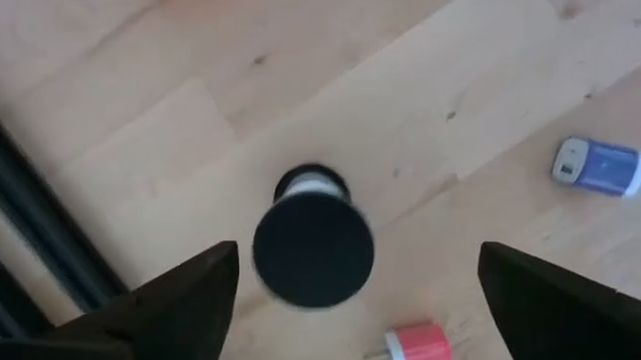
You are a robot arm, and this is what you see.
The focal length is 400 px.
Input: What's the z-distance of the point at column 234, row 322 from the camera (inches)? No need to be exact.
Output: Around 10 in.
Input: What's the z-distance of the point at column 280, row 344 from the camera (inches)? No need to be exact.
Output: Around 10 in.
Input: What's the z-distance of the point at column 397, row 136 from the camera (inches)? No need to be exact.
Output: Around 9 in.
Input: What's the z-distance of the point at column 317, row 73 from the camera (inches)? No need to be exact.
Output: Around 9 in.
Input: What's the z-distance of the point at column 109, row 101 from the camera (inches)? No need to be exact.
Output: Around 9 in.
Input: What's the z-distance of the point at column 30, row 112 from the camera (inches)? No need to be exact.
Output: Around 9 in.
